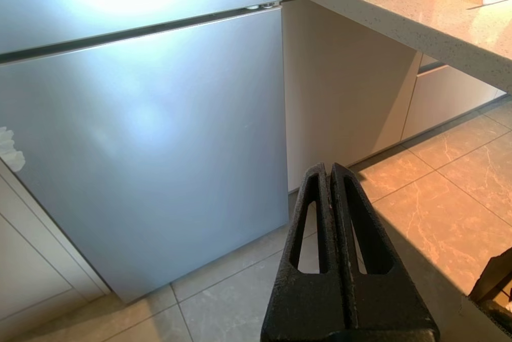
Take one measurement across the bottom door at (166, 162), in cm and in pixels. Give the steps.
Actual size: about 60.6 cm
Endpoints: (30, 190), (285, 138)
Apparent size = sqrt((285 - 30)^2 + (190 - 138)^2) = 260 px
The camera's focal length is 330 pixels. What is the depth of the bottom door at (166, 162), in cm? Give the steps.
Distance = focal length * actual size / apparent size = 330 * 60.6 / 260 = 76.9 cm
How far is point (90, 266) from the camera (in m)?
0.884
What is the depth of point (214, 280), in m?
1.116
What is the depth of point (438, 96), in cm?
144.0
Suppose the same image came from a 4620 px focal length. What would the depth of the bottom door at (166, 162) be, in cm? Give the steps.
Distance = focal length * actual size / apparent size = 4620 * 60.6 / 260 = 1076.8 cm
